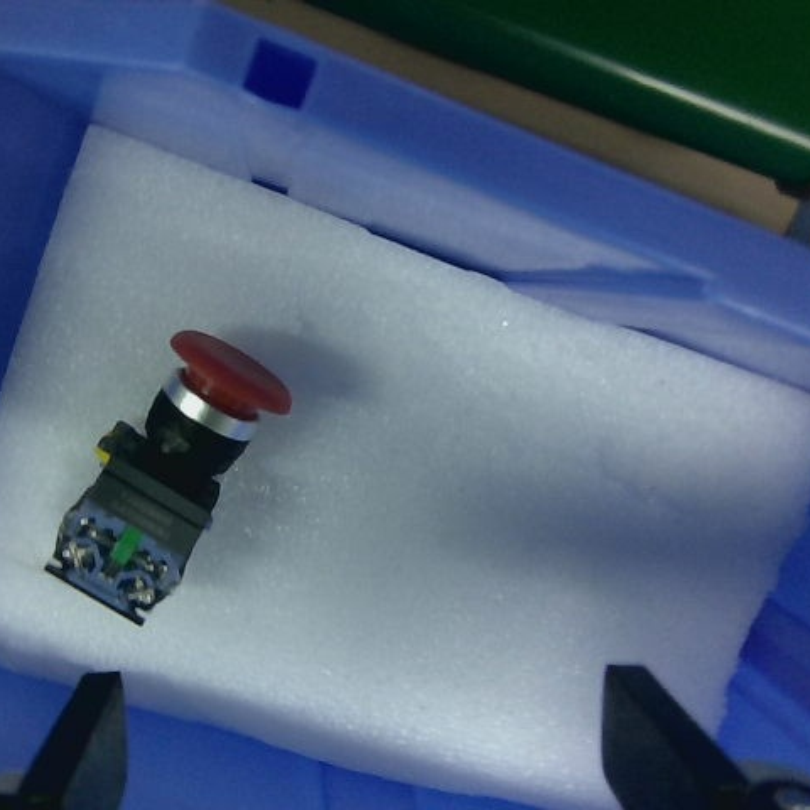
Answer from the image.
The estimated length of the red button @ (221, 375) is 0.04 m.
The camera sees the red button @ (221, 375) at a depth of 0.21 m.
